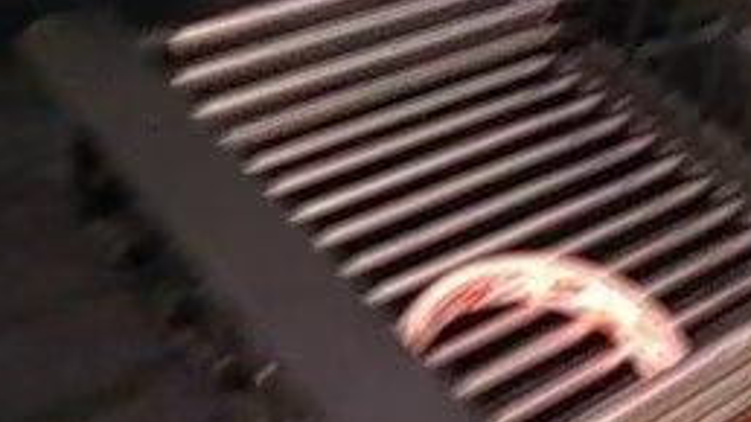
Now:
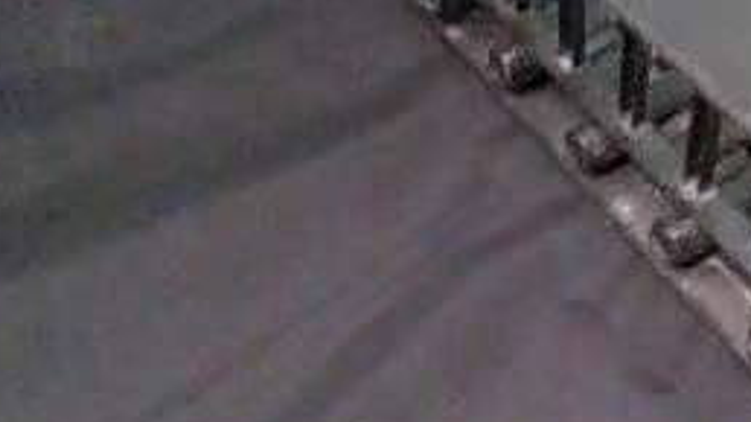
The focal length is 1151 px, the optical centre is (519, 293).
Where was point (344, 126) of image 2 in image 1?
[83, 410]
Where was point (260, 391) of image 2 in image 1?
out of view
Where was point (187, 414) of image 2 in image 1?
out of view
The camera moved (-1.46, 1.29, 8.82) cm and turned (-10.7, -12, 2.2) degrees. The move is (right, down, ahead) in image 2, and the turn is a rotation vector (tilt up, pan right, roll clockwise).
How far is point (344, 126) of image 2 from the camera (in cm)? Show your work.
Same point in image 1: (83, 410)
Lens distortion: small
Without the rotation = (83, 410) rotated by (10.7, 12, -2.2) degrees = (344, 204)
Shift in y = 204 - 126 = 78 px
Pixels from centre = 204 - 293 = -89 px
Depth = (focal length × move down - pixels from centre × move ahead) / shift = (1151 × 1.29 - (-89) × 8.82) / 78 = (1484.79 - (-784.98)) / 78 = 2269.77 / 78 = 29.1 cm
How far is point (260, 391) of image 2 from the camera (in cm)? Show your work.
Same point in image 1: out of view, so can't triangulate
Depth ≈ 24.0 cm
